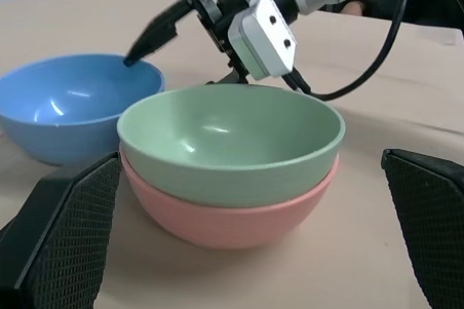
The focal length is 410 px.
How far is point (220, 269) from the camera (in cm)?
22.3
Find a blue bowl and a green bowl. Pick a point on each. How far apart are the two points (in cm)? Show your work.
Blue bowl: at (59, 106), depth ≈ 34.7 cm
Green bowl: at (214, 145), depth ≈ 30.3 cm
Difference across the image ≈ 13.7 cm
Depth difference = 34.7 - 30.3 = 4.4 cm
Straight-line distance = √(difference across the image² + depth difference²) = √(13.7² + 4.4²) = 14.4 cm
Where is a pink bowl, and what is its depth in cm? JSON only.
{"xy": [211, 227], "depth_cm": 20.8}
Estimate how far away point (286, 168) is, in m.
0.193
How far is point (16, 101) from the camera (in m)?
0.319
